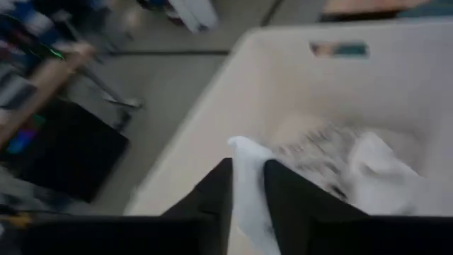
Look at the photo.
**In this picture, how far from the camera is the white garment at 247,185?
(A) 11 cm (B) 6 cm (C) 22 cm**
(A)

